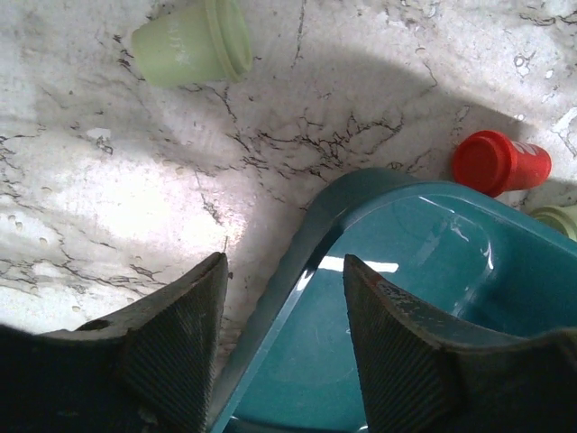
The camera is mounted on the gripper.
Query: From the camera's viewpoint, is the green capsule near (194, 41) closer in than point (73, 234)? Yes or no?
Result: Yes
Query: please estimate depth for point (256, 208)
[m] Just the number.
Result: 0.200
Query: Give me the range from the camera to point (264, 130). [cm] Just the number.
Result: 18.3
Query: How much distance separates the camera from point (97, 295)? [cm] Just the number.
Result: 20.9
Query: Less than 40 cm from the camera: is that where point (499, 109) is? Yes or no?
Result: Yes
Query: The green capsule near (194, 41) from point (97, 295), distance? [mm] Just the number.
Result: 156
